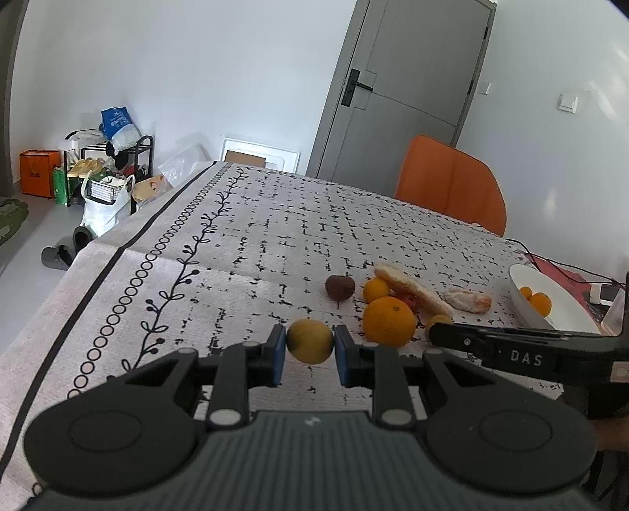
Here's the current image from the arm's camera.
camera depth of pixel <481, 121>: 137.8 centimetres
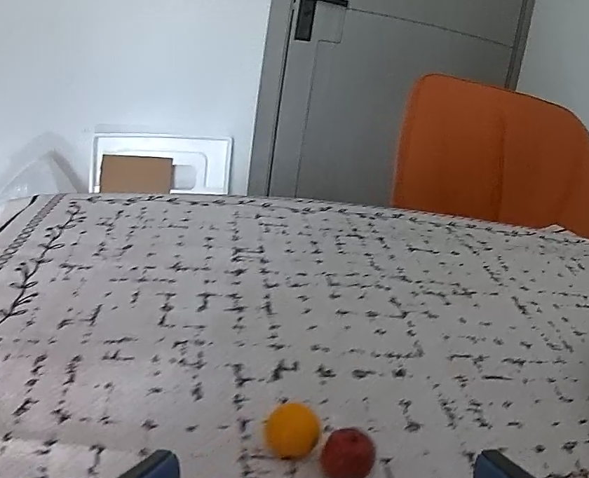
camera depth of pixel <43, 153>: 164.4 centimetres
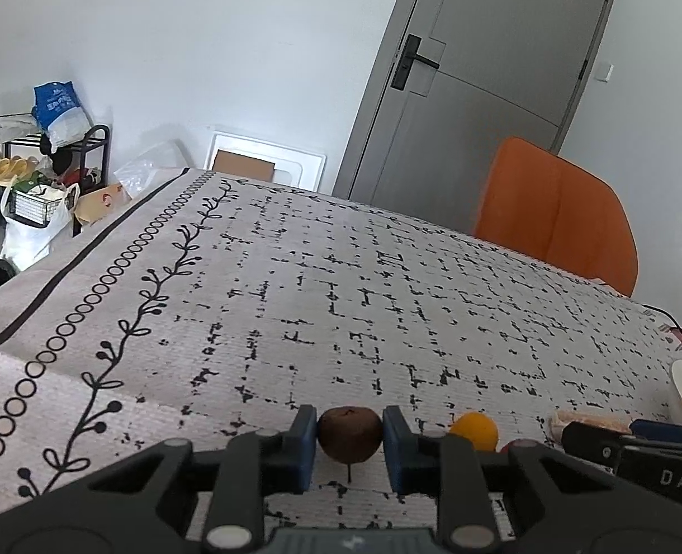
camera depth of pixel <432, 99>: 152.9 centimetres
